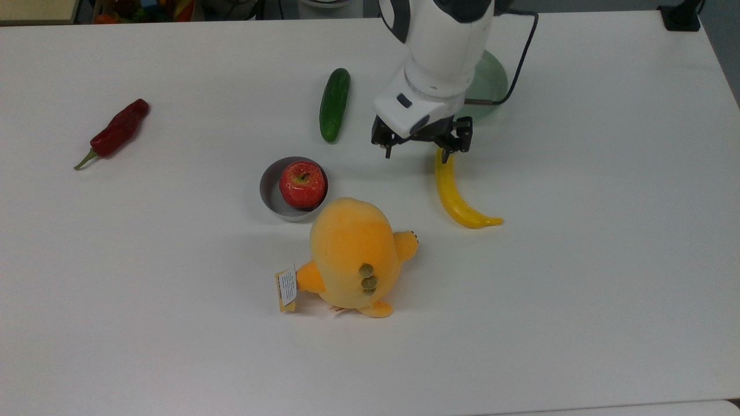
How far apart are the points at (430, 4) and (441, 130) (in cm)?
21.4
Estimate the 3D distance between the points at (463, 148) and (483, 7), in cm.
28.9
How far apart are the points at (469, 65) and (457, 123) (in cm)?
17.7
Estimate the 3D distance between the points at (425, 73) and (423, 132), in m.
0.123
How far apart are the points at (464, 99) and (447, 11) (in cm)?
15.5
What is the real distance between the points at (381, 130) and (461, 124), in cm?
11.6
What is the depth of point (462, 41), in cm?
54.5
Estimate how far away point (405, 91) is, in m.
0.645
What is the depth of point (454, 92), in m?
0.626
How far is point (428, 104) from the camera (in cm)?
63.8
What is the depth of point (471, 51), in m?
0.562
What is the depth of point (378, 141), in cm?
79.2
